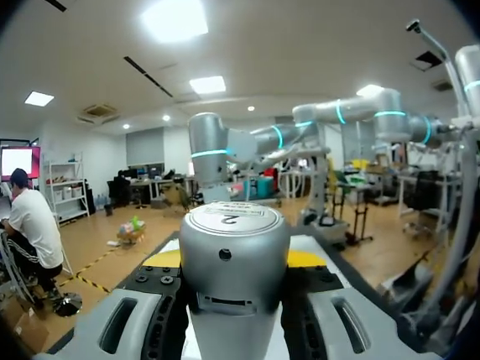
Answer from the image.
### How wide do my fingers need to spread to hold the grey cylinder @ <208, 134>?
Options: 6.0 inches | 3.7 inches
3.7 inches

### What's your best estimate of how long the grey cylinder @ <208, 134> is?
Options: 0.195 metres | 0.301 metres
0.195 metres

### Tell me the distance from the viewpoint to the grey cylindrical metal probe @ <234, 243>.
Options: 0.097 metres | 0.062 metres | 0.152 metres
0.062 metres

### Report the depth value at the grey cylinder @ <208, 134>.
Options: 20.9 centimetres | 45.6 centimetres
45.6 centimetres

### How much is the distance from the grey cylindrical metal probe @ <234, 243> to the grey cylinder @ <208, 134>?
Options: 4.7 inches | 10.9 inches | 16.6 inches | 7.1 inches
16.6 inches

